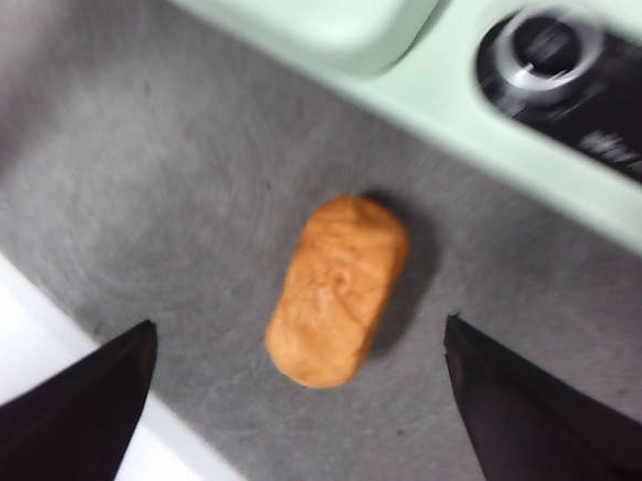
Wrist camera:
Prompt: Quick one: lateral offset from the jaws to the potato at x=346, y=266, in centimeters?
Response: 2.0 centimeters right

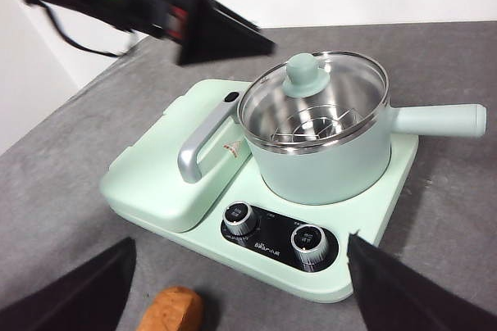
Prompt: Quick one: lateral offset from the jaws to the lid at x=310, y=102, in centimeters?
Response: 7.1 centimeters right

